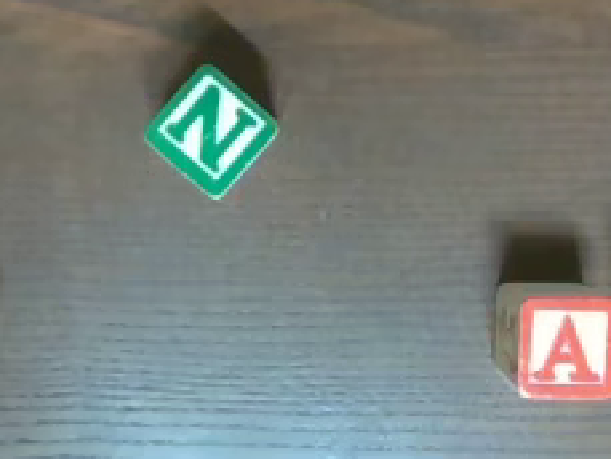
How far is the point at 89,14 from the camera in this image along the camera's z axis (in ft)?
0.907

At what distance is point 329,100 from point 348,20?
27mm

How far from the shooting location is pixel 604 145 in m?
0.286

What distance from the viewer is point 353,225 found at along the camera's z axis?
0.286 meters

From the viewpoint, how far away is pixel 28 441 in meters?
0.289

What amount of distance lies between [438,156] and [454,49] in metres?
0.036

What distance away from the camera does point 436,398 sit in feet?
0.958

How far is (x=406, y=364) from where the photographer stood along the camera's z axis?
29.1 centimetres

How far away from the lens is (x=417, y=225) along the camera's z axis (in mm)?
286

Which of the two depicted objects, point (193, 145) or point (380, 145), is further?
point (380, 145)

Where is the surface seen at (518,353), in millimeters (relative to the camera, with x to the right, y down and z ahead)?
(63, 36, 259)

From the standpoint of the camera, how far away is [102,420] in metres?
0.289

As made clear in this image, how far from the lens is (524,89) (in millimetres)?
283

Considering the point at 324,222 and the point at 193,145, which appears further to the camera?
the point at 324,222

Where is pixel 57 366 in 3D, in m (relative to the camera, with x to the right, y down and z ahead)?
(-0.080, 0.044, 0.287)

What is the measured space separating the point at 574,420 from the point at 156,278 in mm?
147

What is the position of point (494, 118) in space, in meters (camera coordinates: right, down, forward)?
(0.063, -0.037, 0.284)

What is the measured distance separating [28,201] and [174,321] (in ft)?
0.201

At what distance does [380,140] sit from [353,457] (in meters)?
0.105

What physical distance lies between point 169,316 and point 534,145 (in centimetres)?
13.2
